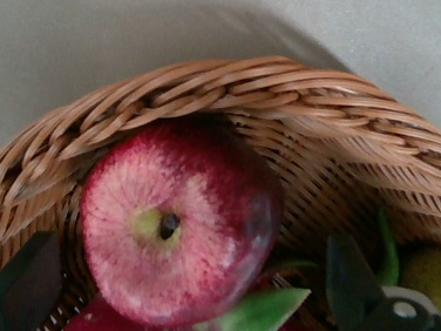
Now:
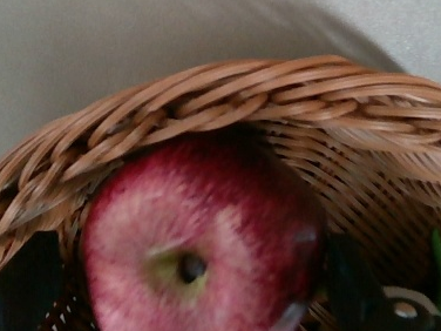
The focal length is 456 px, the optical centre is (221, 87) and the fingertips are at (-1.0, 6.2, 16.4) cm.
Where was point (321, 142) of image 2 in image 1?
[280, 132]
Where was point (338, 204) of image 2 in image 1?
[296, 187]
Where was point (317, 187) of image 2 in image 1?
[277, 171]
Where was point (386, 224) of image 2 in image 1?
[338, 204]
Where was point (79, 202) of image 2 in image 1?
[69, 187]
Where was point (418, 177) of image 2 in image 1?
[361, 160]
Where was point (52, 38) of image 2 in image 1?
[46, 44]
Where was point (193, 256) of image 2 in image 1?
[168, 215]
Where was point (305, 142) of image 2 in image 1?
[266, 132]
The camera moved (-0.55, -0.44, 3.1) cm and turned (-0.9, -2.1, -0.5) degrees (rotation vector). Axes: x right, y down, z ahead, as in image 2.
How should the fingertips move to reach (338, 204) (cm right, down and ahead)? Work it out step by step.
Match in image 1: (296, 187)
Lens distortion: small
With the camera's turn undone = (296, 187) rotated by (0.9, 2.1, 0.5) degrees = (312, 181)
Parallax in x = 312 - 338 = -26 px
Pixels from centre = 312 - 221 = 91 px
Depth = (focal length * move right - pixels from centre * move ahead) / parallax = (456 * (-0.55) - 91 * 3.1) / (-26) = (-250.8 - 282.1) / (-26) = -532.9 / (-26) = 20.5 cm
Right of the camera = (x - centre x) * depth / focal length = (338 - 221) * 20.5 / 456 = 5.3 cm
Down from the camera = (y - centre y) * depth / focal length = (204 - 87) * 20.5 / 456 = 5.3 cm
Offset = (right, down, depth) - fingertips = (5.3, 5.3, 20.5) - (-1.0, 6.2, 16.4) = (6.3, -0.9, 4.1) cm
Between the fingers? no
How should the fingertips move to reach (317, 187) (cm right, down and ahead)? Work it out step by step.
Match in image 1: (277, 171)
Lens distortion: small
With the camera's turn undone = (277, 171) rotated by (0.9, 2.1, 0.5) degrees = (293, 165)
Parallax in x = 293 - 317 = -24 px
Pixels from centre = 293 - 221 = 72 px
Depth = (focal length * move right - pixels from centre * move ahead) / parallax = (456 * (-0.55) - 72 * 3.1) / (-24) = (-250.8 - 223.2) / (-24) = -474 / (-24) = 19.8 cm
Right of the camera = (x - centre x) * depth / focal length = (317 - 221) * 19.8 / 456 = 4.2 cm
Down from the camera = (y - centre y) * depth / focal length = (187 - 87) * 19.8 / 456 = 4.3 cm
Offset = (right, down, depth) - fingertips = (4.2, 4.3, 19.8) - (-1.0, 6.2, 16.4) = (5.2, -1.9, 3.4) cm
Between the fingers? no
